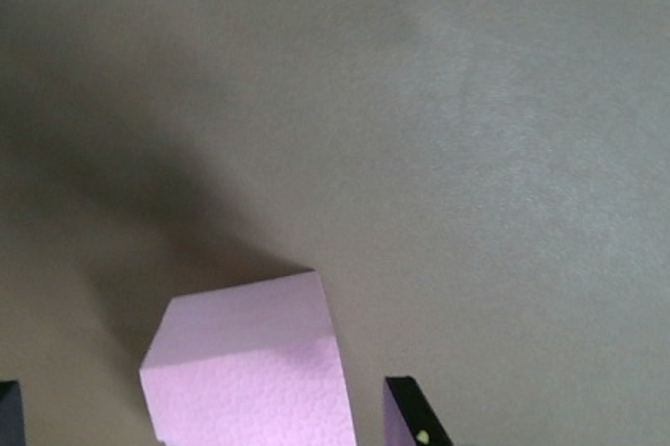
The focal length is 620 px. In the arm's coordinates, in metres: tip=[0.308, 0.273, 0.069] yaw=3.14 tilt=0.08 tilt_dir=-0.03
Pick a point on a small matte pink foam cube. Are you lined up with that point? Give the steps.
Small matte pink foam cube: pixel (243, 375)
Where the gripper would land: (210, 368)
Offset right in the picture ≈ 0.010 m
Offset up in the picture ≈ -0.002 m
Picture right, in the arm's axes = (cos(yaw), sin(yaw)) = (cos(3.14), sin(3.14)) = (-1.000, 0.002)
Picture up, in the arm's axes = (-sin(yaw), cos(yaw)) = (-0.002, -1.000)
Move = offset right × picture right + offset up × picture up = 0.010 × (-1.000, 0.002) + (-0.002) × (-0.002, -1.000) = (-0.010, 0.002) m
Target = tip + move = (0.308, 0.273) + (-0.010, 0.002) = (0.298, 0.275) m
Distance to move = √((-0.010)² + 0.002²) = 0.010 m
Lined up (within 0.02 m)? 0.010 < 0.02, so yes
